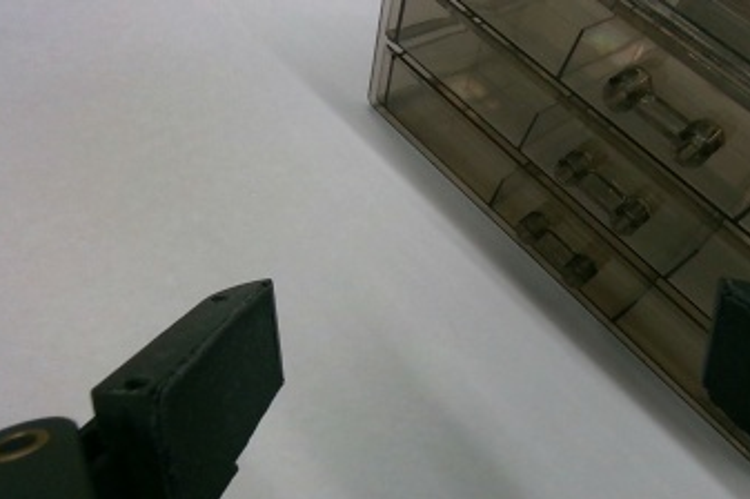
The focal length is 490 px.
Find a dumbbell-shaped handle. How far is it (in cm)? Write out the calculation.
Position in the image: (697, 137)
Endpoints: (613, 77), (711, 154)
Size in pixels = sqrt((711 - 613)^2 + (154 - 77)^2) = 125 px
Real size: about 3.7 cm
Distance from the camera = focal length * real size / size in pixels = 490 * 3.7 / 125 = 14.5 cm
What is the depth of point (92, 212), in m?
0.171
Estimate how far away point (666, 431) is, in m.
0.181
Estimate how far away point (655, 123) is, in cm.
14.7
